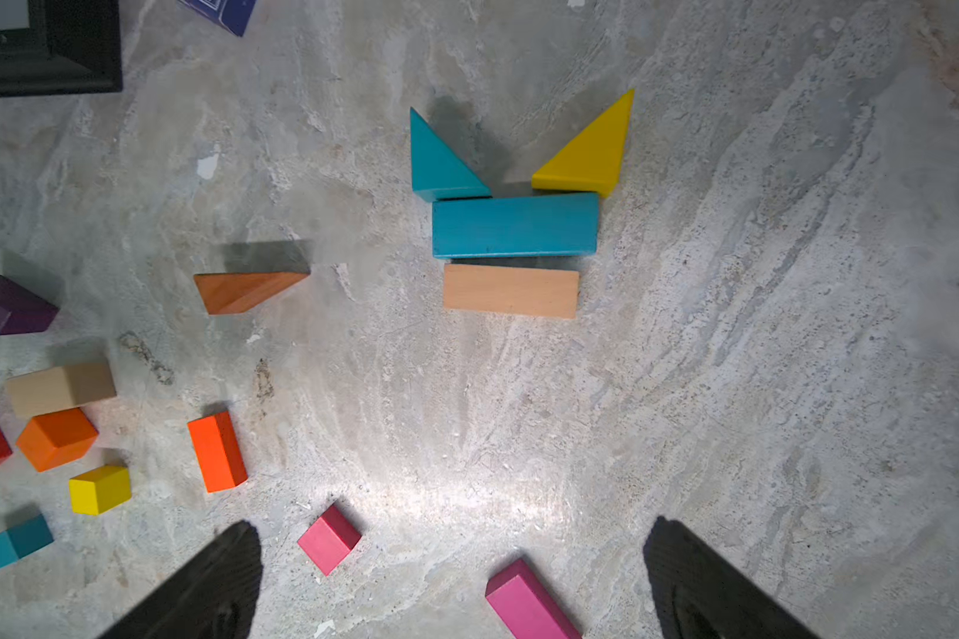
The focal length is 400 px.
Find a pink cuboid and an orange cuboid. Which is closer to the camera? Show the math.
Pink cuboid: at (533, 618), depth ≈ 23.7 cm
Orange cuboid: at (216, 452), depth ≈ 27.3 cm
Compare the depths: 23.7 < 27.3
Closer to the camera: pink cuboid
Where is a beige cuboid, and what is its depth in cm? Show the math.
Location: (509, 291)
Endpoints: (443, 286), (578, 295)
Size in pixels = √((578 - 443)² + (295 - 286)²) = 135 px
Real size ≈ 7.4 cm
Depth = focal length · real size / size in pixels = 400 · 7.4 / 135 = 21.9 cm
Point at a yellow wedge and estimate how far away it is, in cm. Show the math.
Location: (585, 153)
Endpoints: (579, 134), (618, 179)
Size in pixels = √((618 - 579)² + (179 - 134)²) = 60 px
Real size ≈ 2.9 cm
Depth = focal length · real size / size in pixels = 400 · 2.9 / 60 = 19.3 cm
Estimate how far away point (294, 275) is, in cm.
24.5
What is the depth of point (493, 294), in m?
0.223
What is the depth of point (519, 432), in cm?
24.0
